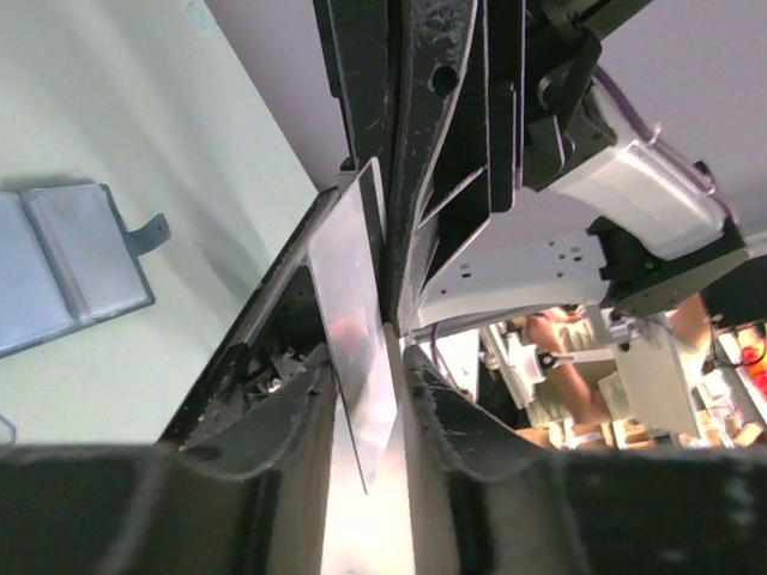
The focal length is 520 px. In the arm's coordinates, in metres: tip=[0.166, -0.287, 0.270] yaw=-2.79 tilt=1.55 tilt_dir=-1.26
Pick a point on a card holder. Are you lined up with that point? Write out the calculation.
Card holder: at (19, 266)
Going straight down, the gripper lands at: (368, 354)
Offset right in the picture ≈ -0.012 m
Offset up in the picture ≈ 0.132 m
Picture right, in the arm's axes = (cos(yaw), sin(yaw)) = (cos(-2.79), sin(-2.79)) = (-0.939, -0.344)
Picture up, in the arm's axes = (-sin(yaw), cos(yaw)) = (0.344, -0.939)
Move = offset right × picture right + offset up × picture up = -0.012 × (-0.939, -0.344) + 0.132 × (0.344, -0.939) = (0.057, -0.120) m
Target = tip + move = (0.166, -0.287) + (0.057, -0.120) = (0.223, -0.407) m
Distance to move = √(0.057² + (-0.120)²) = 0.133 m
Lined up (within 0.02 m)? 0.133 ≥ 0.02, so no
